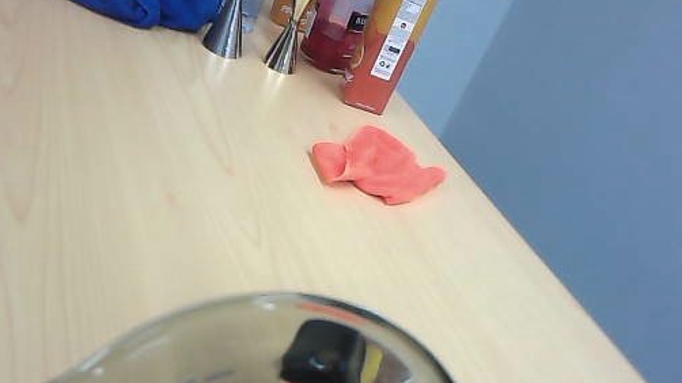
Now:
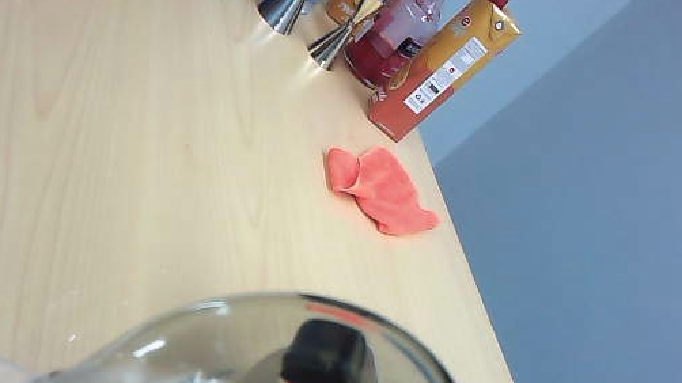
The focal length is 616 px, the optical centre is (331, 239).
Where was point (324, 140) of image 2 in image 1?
[305, 141]
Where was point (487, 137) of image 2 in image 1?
[487, 75]
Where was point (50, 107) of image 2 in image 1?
[28, 209]
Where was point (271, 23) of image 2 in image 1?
[220, 53]
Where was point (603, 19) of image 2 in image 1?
out of view
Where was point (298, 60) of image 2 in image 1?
[258, 76]
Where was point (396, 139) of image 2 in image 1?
[378, 112]
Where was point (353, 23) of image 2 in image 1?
[295, 21]
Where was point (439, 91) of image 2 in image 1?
[400, 50]
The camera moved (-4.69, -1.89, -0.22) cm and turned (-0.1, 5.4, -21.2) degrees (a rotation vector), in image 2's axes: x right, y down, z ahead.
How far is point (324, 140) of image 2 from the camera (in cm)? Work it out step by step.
Match in image 1: (305, 141)
Lens distortion: small
Corrected for the turn = (305, 141) rotated by (0.1, -5.4, 21.2) degrees = (286, 126)
Disparity in x = 286 − 324 = -38 px
Pixels from centre = 286 − 331 = -45 px
Depth = (focal length × move right − pixels from centre × move ahead) / disparity = (616 × (-4.69) − (-45) × (-0.22)) / (-38) = (-2889.04 − 9.9) / (-38) = -2898.94 / (-38) = 76.3 cm
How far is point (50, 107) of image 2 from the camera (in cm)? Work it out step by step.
Match in image 1: (28, 209)
Lens distortion: small
Corrected for the turn = (28, 209) rotated by (0.1, -5.4, 21.2) degrees = (-13, 82)
Disparity in x = -13 − 50 = -63 px
Pixels from centre = -13 − 331 = -344 px
Depth = (focal length × move right − pixels from centre × move ahead) / disparity = (616 × (-4.69) − (-344) × (-0.22)) / (-63) = (-2889.04 − 75.68) / (-63) = -2964.72 / (-63) = 47.1 cm
